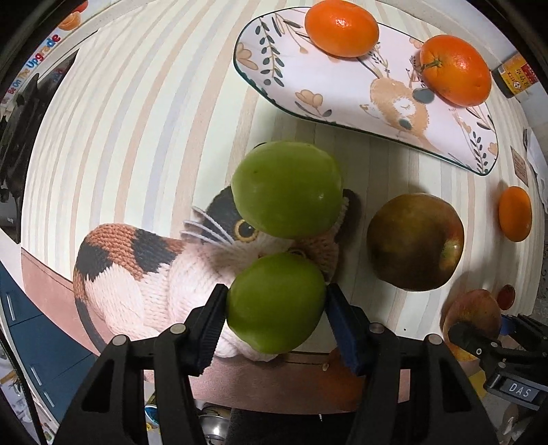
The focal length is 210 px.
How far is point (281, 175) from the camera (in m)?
0.093
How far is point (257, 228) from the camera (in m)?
0.110
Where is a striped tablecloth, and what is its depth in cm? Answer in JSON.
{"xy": [144, 113], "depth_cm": 14.3}
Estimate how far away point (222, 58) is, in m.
0.141
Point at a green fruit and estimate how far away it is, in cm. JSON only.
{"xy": [287, 190], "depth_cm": 9.3}
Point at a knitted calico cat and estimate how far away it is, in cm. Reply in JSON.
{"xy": [144, 274], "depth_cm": 14.4}
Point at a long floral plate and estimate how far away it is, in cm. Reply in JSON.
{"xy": [336, 92], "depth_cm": 13.3}
